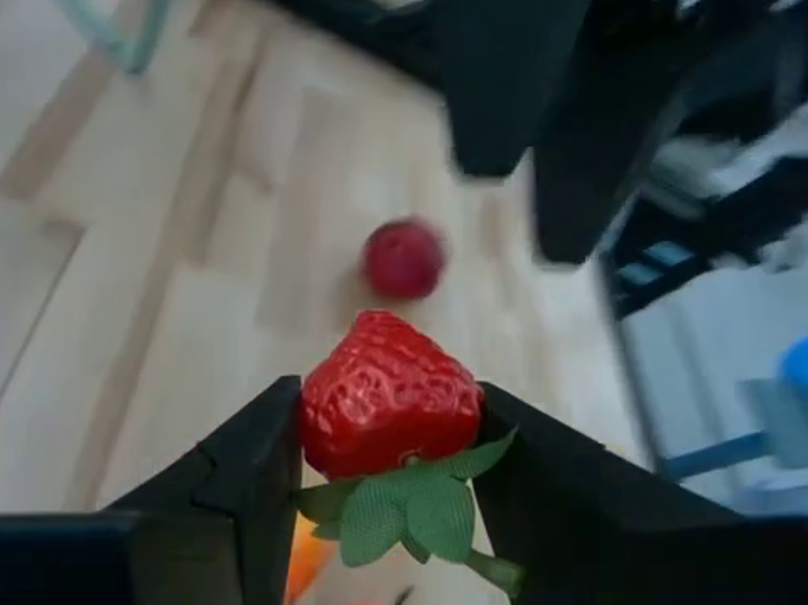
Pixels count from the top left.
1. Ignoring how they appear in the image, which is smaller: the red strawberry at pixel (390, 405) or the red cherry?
the red strawberry
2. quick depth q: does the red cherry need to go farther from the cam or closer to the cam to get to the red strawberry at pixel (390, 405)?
closer
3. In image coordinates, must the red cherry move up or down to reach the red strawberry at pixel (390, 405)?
down
